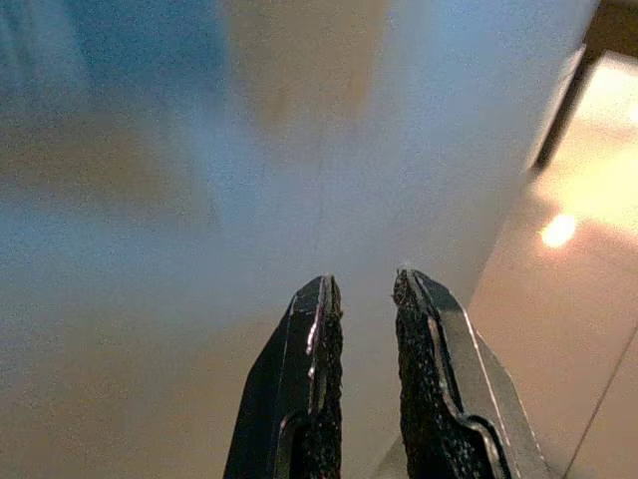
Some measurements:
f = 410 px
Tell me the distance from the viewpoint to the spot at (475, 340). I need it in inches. 3.0
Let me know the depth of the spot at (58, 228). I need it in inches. 3.2
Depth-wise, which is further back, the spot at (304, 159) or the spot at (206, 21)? spot at (304, 159)
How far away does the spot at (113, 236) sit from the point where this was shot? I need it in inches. 3.6
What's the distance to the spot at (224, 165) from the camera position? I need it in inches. 4.2
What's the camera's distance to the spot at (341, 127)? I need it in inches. 5.4
